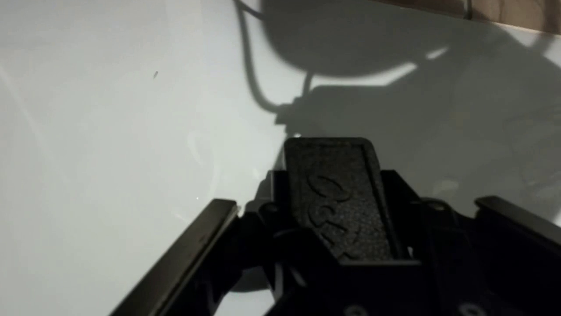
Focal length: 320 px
[request] Where along the depth axis is the point at (509, 42), counting from the camera?
[reply] 39.3 cm
[request] What distance separates the point at (532, 231) from the black block at (339, 175)?
[reply] 7.4 cm
[request] Is the black block at (339, 175) nearer the camera than the point at (277, 276) is? (Y/N)
[reply] N
[request] How far apart are the point at (509, 42) and the point at (501, 15) in real space, point to point?
[reply] 5.4 cm
[request] Please identify which of the point at (501, 15) and the point at (336, 186) is nearest the camera.
[reply] the point at (336, 186)
